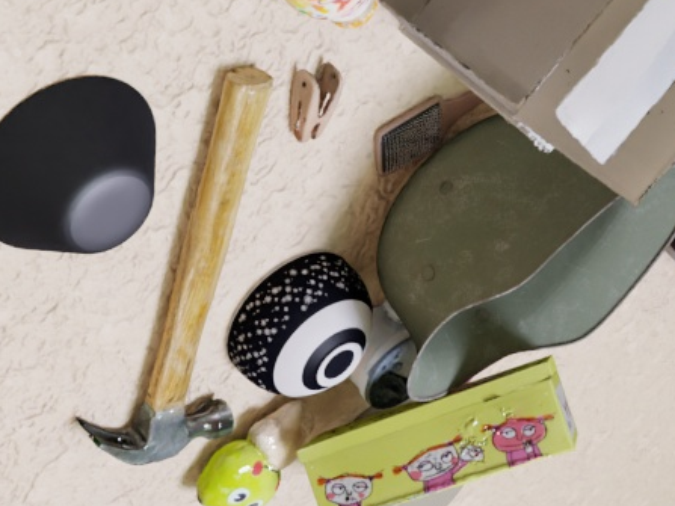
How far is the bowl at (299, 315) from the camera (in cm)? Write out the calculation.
Edges: (301, 256), (301, 398)
Actual size across the view ≈ 11.0 cm
Apparent size = 398 - 256 = 142 px
Focal length ≈ 1390 px
Depth = focal length * actual size / apparent size = 1390 * 11.0 / 142 = 107.7 cm
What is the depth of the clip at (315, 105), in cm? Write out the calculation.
Edges: (321, 59), (315, 138)
Actual size across the view ≈ 5.3 cm
Apparent size = sqrt((321 - 315)^2 + (138 - 59)^2) = 79 px
Depth = focal length * actual size / apparent size = 1390 * 5.3 / 79 = 93.3 cm
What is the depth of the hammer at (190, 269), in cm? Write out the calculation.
Edges: (271, 75), (113, 457)
Actual size across the view ≈ 28.7 cm
Apparent size = sqrt((271 - 113)^2 + (457 - 75)^2) = 413 px
Depth = focal length * actual size / apparent size = 1390 * 28.7 / 413 = 96.6 cm
